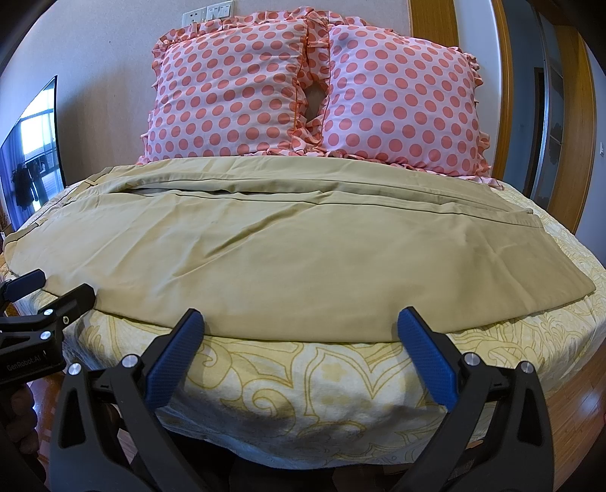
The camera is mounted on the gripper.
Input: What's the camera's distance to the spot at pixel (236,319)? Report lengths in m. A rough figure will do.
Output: Approx. 0.11 metres.
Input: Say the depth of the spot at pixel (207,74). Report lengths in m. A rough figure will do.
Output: Approx. 0.41 metres.
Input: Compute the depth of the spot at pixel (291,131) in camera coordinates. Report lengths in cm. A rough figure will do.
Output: Approx. 46 centimetres.
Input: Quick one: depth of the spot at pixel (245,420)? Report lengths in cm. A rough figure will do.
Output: Approx. 8 centimetres.
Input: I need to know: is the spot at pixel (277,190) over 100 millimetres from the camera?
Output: Yes.
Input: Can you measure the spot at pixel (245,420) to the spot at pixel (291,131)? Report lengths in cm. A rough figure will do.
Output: Approx. 50 centimetres.
